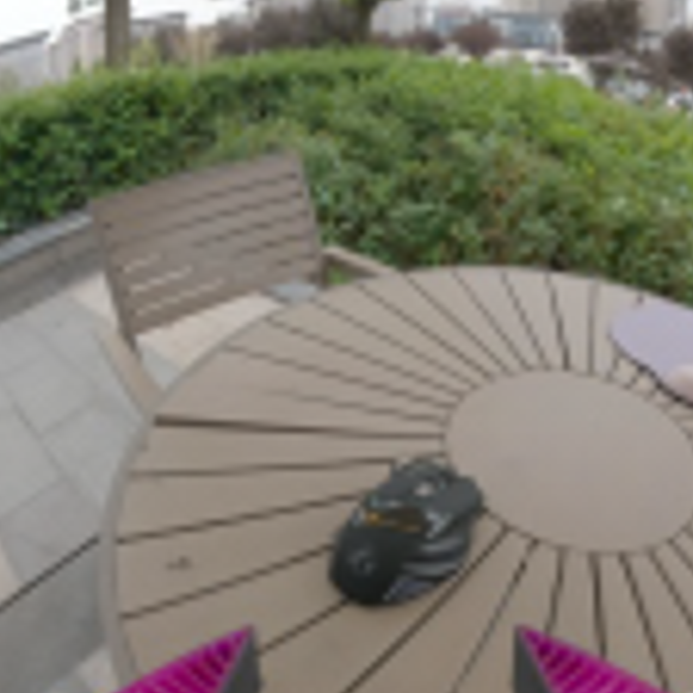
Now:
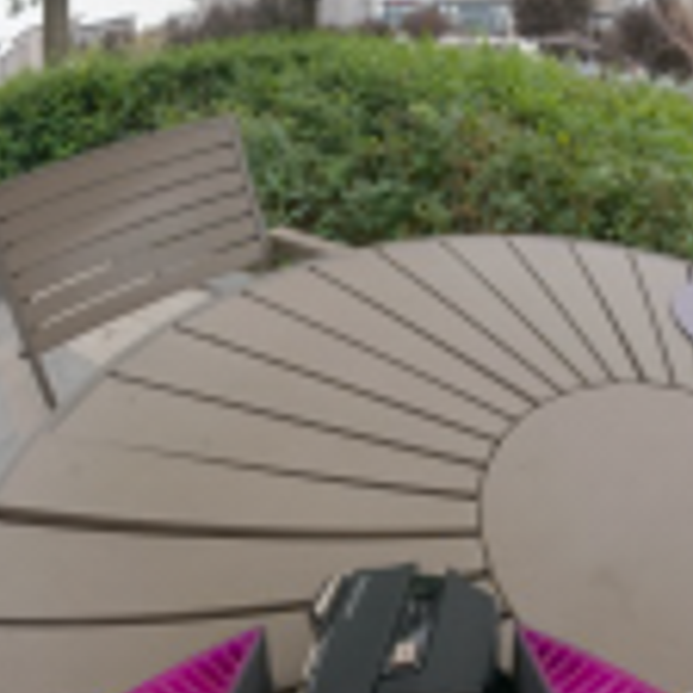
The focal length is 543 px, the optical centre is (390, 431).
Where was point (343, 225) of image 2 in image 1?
[387, 239]
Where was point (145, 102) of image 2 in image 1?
[205, 110]
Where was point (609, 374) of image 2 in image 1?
[545, 364]
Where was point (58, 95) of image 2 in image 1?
[122, 100]
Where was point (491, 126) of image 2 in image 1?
[524, 157]
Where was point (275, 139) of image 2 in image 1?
[328, 157]
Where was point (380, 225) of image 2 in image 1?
[422, 242]
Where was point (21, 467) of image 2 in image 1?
[170, 397]
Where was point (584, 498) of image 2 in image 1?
[507, 428]
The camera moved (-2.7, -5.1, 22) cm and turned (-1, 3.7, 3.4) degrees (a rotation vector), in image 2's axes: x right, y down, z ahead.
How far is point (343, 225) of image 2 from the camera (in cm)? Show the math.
In image 1: (387, 239)
Lens distortion: too large to triangulate
Depth by eye ≈ 217.2 cm
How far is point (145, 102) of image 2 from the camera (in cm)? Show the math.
In image 1: (205, 110)
Lens distortion: too large to triangulate
Depth by eye ≈ 266.7 cm
